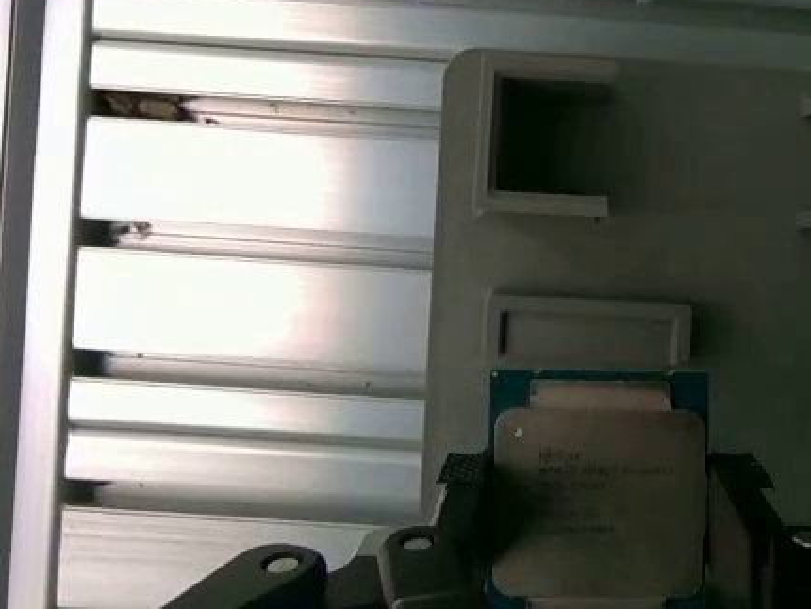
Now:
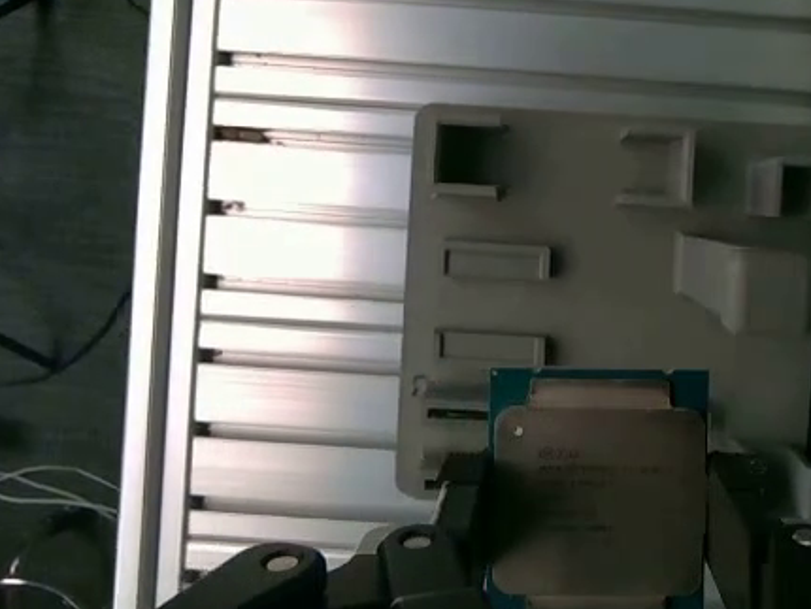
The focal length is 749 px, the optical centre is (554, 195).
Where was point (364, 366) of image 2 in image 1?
[359, 509]
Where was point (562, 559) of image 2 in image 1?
moved
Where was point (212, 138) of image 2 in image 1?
[89, 111]
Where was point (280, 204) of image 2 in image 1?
[210, 227]
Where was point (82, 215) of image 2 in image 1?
hidden
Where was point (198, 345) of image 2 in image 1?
[65, 474]
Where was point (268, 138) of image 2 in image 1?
[190, 112]
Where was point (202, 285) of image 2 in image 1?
[72, 369]
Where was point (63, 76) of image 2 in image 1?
hidden
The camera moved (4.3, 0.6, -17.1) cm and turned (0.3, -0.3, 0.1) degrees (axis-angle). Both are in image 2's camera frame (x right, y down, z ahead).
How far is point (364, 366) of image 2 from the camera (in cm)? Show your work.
In image 1: (359, 509)
Lens distortion: small
Without the rotation = (359, 509) rotated by (-0.3, 0.3, -0.1) degrees = (363, 514)
Disparity in y = 514 - 366 = 148 px
Pixels from centre = 514 - 195 = 319 px
Depth = (focal length * move down - pixels from centre * move ahead) / disparity = (749 * 0.6 - 319 * (-17.1)) / 148 = (449.4 - (-5454.9)) / 148 = 5904.3 / 148 = 39.9 cm
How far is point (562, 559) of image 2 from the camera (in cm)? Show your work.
In image 1: it moved, so can't triangulate
Depth by eye ~ 14.3 cm
